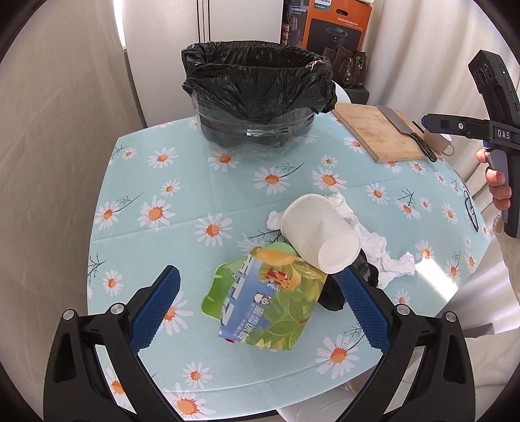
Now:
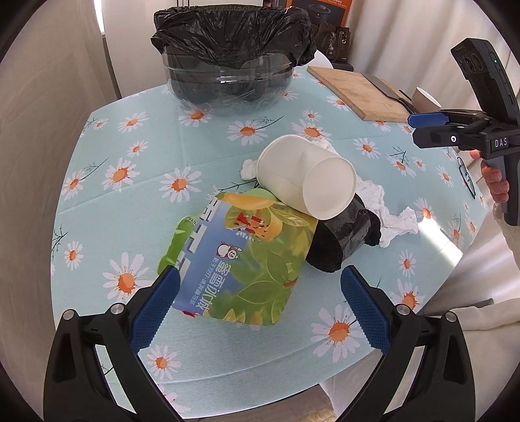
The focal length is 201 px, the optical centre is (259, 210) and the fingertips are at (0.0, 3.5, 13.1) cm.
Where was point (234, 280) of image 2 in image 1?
[265, 319]
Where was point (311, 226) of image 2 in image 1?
[322, 279]
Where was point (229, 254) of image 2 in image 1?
[262, 301]
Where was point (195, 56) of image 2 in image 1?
[227, 111]
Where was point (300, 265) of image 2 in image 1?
[312, 307]
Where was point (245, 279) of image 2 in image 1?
[273, 318]
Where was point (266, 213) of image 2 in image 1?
[289, 268]
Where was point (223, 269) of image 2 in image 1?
[258, 311]
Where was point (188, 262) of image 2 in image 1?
[232, 306]
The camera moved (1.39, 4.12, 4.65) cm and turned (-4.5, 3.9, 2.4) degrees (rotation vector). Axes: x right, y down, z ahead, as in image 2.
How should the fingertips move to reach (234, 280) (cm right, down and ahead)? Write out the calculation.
In image 1: (265, 319)
Lens distortion: too large to triangulate
Estimated depth ≈ 12.1 cm
Right of the camera ≈ -1.6 cm
Down from the camera ≈ 4.4 cm
Offset = (right, down, depth) - fingertips = (-1.6, 4.4, 12.1) - (0.0, 3.5, 13.1) = (-1.6, 0.9, -1.0) cm
Between the fingers? yes
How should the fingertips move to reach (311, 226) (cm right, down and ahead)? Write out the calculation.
In image 1: (322, 279)
Lens distortion: too large to triangulate
Estimated depth ≈ 15.9 cm
Right of the camera = (x - centre x) * depth / focal length = (311 - 259) * 15.9 / 201 = 4.1 cm
Down from the camera = (y - centre y) * depth / focal length = (226 - 210) * 15.9 / 201 = 1.3 cm
Offset = (right, down, depth) - fingertips = (4.1, 1.3, 15.9) - (0.0, 3.5, 13.1) = (4.1, -2.2, 2.8) cm
Between the fingers? no
